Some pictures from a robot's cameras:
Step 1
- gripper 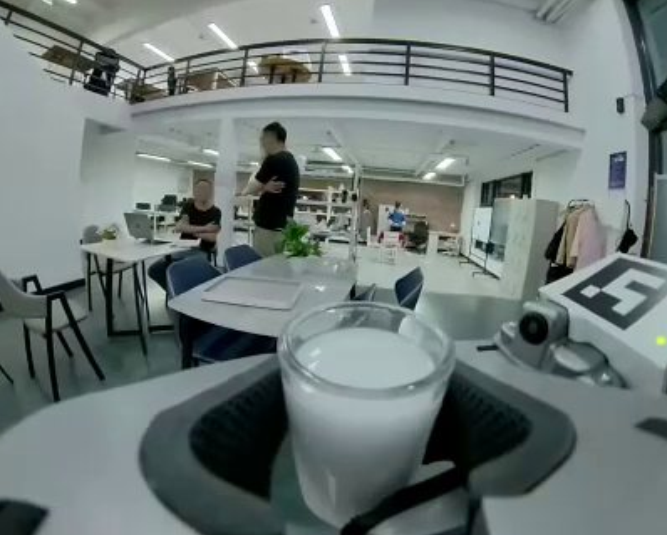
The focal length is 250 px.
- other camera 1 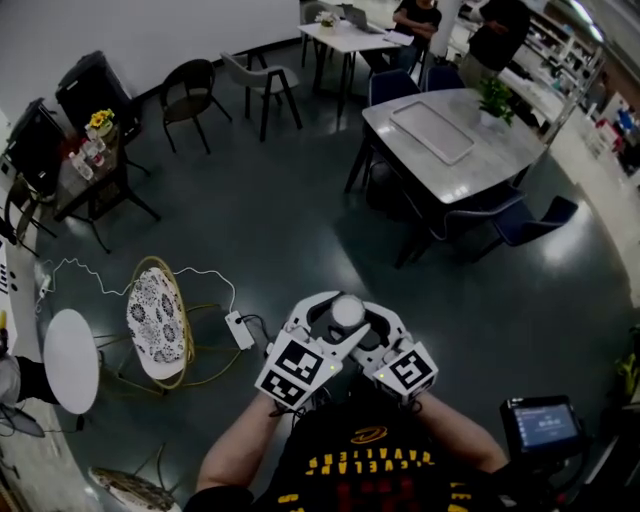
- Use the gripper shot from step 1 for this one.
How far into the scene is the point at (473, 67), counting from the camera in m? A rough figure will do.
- Approximately 2.7 m.
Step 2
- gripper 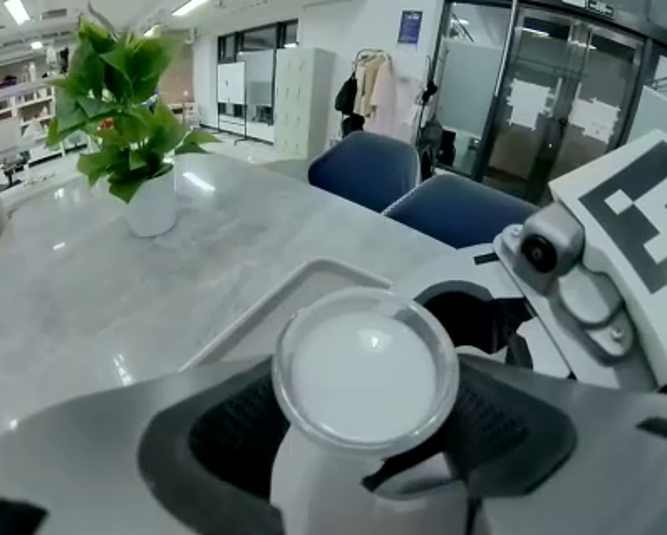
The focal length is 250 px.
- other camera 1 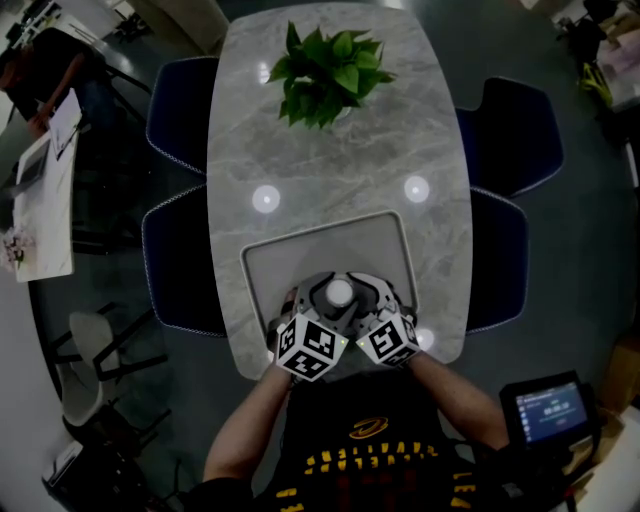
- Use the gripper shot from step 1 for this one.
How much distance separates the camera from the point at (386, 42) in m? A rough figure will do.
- I'd estimate 2.8 m.
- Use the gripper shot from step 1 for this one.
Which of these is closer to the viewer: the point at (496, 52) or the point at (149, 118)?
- It looks like the point at (496, 52) is nearer.
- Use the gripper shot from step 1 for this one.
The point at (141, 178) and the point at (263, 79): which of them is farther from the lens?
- The point at (141, 178) is farther.
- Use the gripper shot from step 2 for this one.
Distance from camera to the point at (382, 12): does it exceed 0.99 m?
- Yes.
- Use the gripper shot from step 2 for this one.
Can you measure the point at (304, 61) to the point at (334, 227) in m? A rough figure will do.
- It comes to 4.0 m.
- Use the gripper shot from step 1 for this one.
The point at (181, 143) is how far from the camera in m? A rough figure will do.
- Around 5.3 m.
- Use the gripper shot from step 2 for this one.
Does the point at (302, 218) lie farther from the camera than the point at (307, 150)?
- No.
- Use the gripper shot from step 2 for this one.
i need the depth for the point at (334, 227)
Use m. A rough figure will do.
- Close to 0.4 m.
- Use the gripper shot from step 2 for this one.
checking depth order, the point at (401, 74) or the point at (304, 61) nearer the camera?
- The point at (401, 74) sits closer.
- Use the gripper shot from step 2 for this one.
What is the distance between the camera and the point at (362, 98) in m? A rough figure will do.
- Around 2.7 m.
